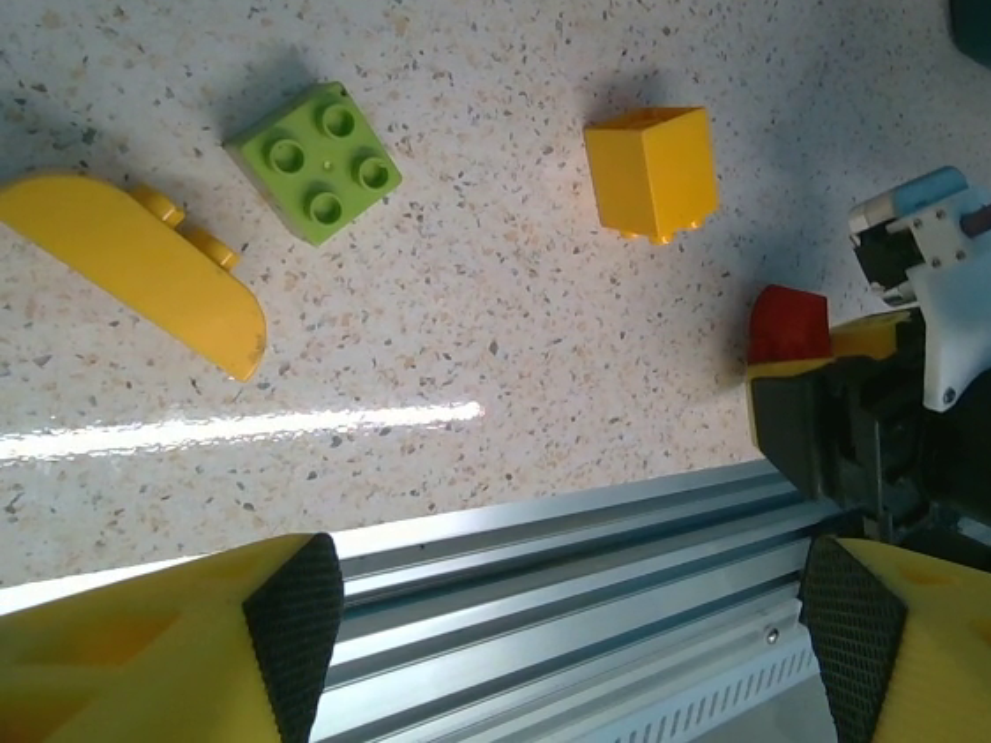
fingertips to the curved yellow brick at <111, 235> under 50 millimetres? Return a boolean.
False

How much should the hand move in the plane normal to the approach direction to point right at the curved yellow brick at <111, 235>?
Left 99 millimetres, then up 23 millimetres

